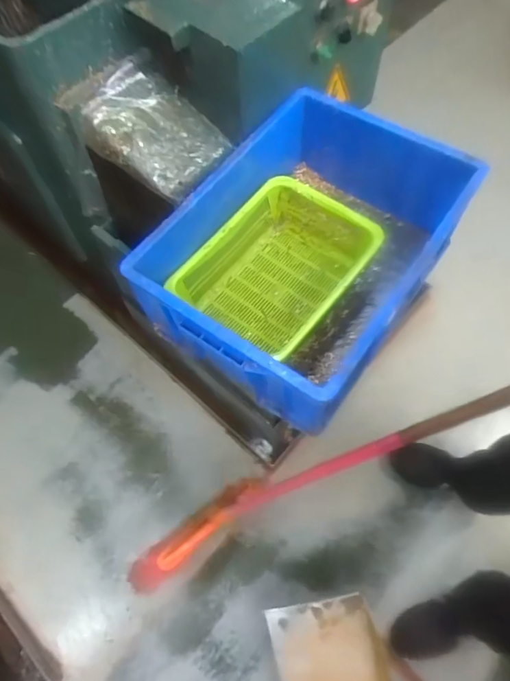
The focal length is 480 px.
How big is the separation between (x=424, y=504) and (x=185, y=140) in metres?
0.978

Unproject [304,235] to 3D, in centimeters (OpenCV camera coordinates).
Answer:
(8.8, -18.7, 85.4)

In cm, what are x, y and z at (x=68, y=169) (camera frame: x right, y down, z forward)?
(-34.5, -31.5, 88.2)

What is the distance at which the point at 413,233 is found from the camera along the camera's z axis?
0.876 metres

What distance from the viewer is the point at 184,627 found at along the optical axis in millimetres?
1056

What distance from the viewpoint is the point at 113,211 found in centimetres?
91.6

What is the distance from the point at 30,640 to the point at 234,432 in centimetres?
61.6

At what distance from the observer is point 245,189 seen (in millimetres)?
829

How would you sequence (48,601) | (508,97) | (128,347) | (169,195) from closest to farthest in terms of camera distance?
1. (169,195)
2. (48,601)
3. (128,347)
4. (508,97)

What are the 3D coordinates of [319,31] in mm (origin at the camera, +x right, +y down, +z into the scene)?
(107, -509, 789)

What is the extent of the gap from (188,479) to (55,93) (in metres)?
0.877

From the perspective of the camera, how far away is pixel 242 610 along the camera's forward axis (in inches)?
42.62

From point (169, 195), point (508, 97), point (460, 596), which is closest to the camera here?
point (169, 195)

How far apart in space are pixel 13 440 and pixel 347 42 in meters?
1.131

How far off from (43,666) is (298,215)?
3.416 ft

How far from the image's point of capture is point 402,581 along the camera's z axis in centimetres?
111.8

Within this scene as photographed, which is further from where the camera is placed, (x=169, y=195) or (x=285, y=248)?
(x=285, y=248)

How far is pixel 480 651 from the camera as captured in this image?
3.295ft

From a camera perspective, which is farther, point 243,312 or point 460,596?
point 460,596

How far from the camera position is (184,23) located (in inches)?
26.23

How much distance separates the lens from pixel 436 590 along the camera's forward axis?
1.098m

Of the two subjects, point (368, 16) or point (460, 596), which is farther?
point (460, 596)

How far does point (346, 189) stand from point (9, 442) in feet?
3.183
